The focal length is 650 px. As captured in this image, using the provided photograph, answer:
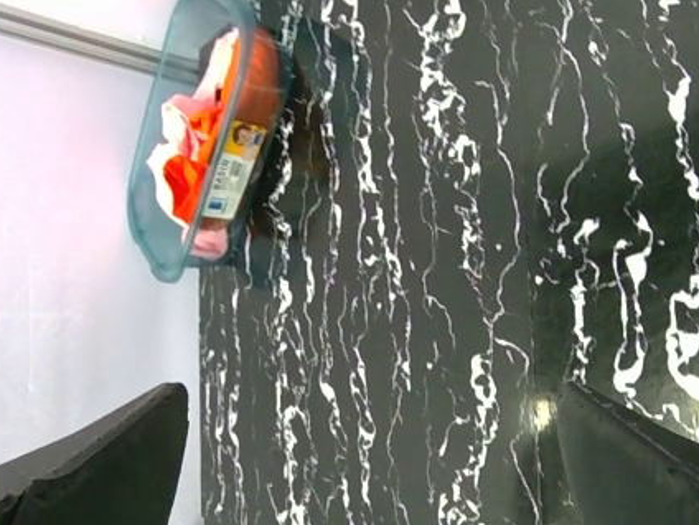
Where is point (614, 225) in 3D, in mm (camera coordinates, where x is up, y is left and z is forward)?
(26, -184, 443)

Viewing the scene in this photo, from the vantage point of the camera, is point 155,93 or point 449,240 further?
point 155,93

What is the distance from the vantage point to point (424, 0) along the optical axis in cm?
62.5

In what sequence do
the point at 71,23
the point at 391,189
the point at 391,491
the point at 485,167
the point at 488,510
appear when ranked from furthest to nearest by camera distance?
the point at 71,23, the point at 391,189, the point at 391,491, the point at 485,167, the point at 488,510

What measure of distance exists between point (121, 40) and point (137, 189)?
222mm

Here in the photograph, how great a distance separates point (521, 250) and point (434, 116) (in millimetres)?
165

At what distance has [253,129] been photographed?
31.12 inches

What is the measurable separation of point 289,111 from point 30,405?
0.515 metres

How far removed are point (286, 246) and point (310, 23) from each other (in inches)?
10.35

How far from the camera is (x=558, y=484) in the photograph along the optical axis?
18.00 inches

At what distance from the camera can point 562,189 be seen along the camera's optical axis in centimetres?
48.0

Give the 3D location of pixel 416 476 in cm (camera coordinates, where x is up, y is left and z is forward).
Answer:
(-19.4, -6.1, 57.3)

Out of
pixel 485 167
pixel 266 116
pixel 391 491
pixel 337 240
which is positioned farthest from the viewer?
pixel 266 116

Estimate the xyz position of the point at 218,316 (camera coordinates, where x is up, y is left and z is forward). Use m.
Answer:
(-0.076, 0.183, 0.910)

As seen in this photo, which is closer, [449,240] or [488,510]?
[488,510]

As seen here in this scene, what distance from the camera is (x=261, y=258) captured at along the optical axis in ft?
2.721

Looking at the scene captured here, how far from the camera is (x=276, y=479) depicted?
75.8 cm

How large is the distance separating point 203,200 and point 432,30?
337 millimetres

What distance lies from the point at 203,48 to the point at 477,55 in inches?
20.80

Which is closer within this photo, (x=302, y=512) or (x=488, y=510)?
(x=488, y=510)

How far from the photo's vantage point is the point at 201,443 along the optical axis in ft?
3.025

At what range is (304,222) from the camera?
75.5cm

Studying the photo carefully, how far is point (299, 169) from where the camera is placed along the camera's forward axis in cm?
77.4
